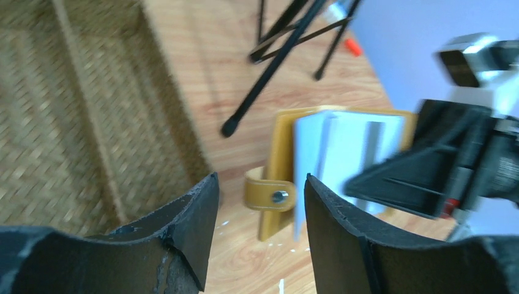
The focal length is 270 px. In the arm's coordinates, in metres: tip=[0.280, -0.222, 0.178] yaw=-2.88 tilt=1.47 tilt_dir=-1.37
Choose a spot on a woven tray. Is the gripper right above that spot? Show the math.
Woven tray: pixel (101, 155)
Spot straight below the gripper: (176, 239)
Error right in the image ≈ -0.086 m
Error up in the image ≈ 0.045 m
Image right, in the arm's axes = (cos(yaw), sin(yaw)) = (cos(-2.88), sin(-2.88)) = (-0.966, -0.259)
Image up, in the arm's axes = (-sin(yaw), cos(yaw)) = (0.259, -0.966)
Move = error right · image right + error up · image up = -0.086 · (-0.966, -0.259) + 0.045 · (0.259, -0.966) = (0.095, -0.021) m
Target = tip + move = (0.280, -0.222) + (0.095, -0.021) = (0.375, -0.243) m
Distance to move = √(0.095² + (-0.021)²) = 0.097 m
Lined up (within 0.02 m)? 0.097 ≥ 0.02, so no
